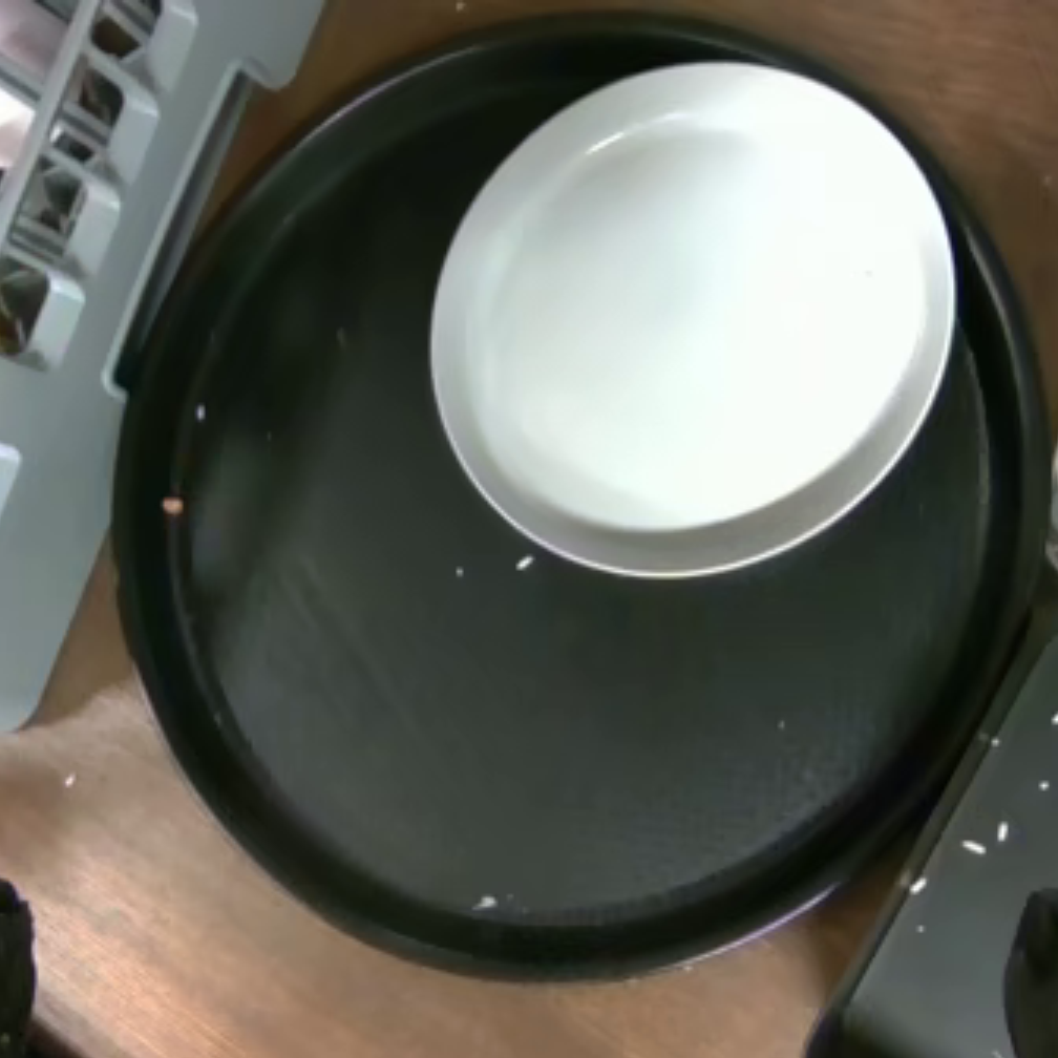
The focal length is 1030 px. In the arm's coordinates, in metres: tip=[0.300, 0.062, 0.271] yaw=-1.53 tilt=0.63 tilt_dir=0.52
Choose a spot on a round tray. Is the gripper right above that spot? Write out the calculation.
Round tray: pixel (555, 766)
Where the gripper would land: (772, 760)
Gap right in the image: about -0.079 m
Gap up in the image: about -0.005 m
Image right, in the arm's axes = (cos(yaw), sin(yaw)) = (cos(-1.53), sin(-1.53)) = (0.041, -0.999)
Image up, in the arm's axes = (-sin(yaw), cos(yaw)) = (0.999, 0.041)
Move = gap right * image right + gap up * image up = -0.079 * (0.041, -0.999) + (-0.005) * (0.999, 0.041) = (-0.008, 0.079) m
Target = tip + move = (0.300, 0.062) + (-0.008, 0.079) = (0.292, 0.141) m
Length of the move = sqrt((-0.008)^2 + 0.079^2) = 0.079 m
Lined up (within 0.02 m)? 0.079 >= 0.02, so no
